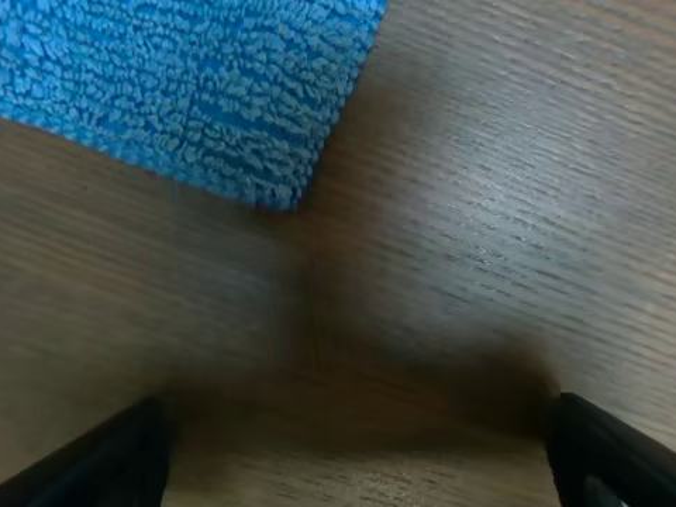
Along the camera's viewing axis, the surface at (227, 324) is 9.0 cm out.
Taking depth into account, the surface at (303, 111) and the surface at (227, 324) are 4.3 cm apart.
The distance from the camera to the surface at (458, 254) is 8.7 cm.
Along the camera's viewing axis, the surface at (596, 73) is 8.1 cm out.
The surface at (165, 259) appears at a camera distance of 8.8 cm.
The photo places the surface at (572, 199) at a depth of 8.5 cm.
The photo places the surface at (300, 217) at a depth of 8.6 cm.
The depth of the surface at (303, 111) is 8.1 cm.
